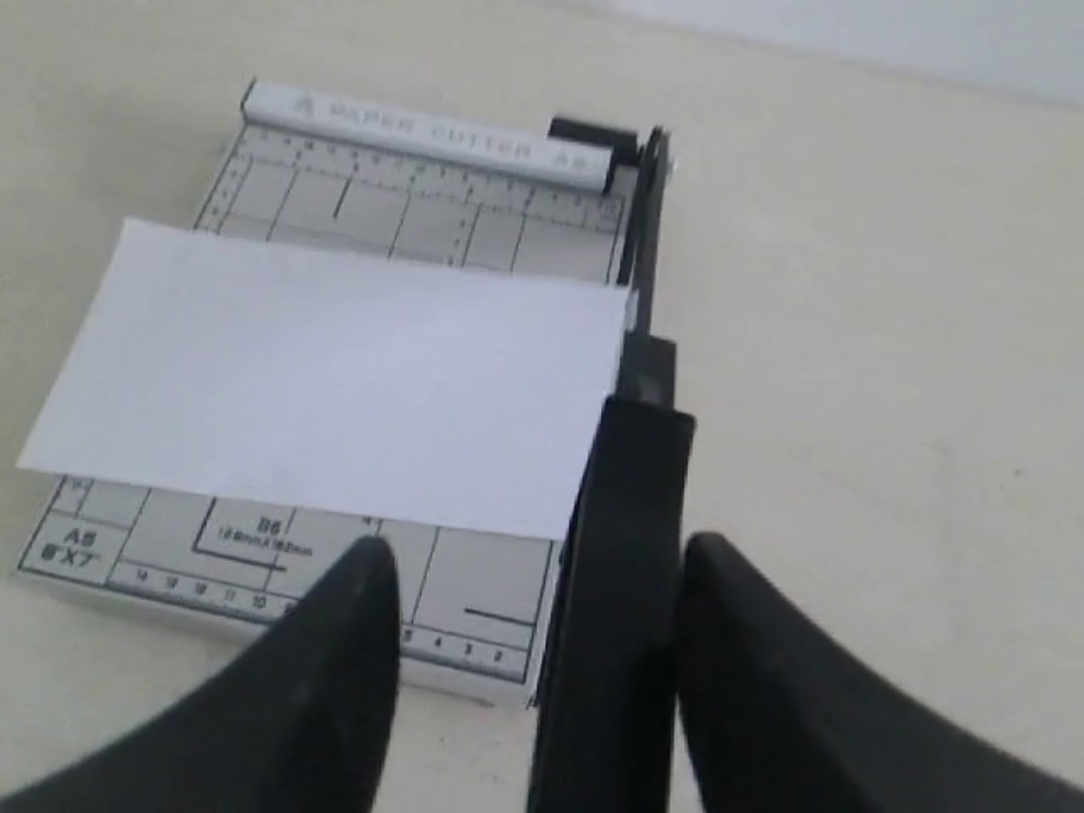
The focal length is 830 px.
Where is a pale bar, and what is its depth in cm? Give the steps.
Pixel: (424, 132)
Edge pixels: (244, 101), (608, 172)
Size in the image = sqrt((608 - 244)^2 + (172 - 101)^2) = 371 px
Real size ≈ 17.3 cm
Depth = focal length * real size / size in the image = 830 * 17.3 / 371 = 38.7 cm
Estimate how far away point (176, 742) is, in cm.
6.9
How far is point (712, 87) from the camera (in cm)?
47.5
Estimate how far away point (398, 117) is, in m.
0.390
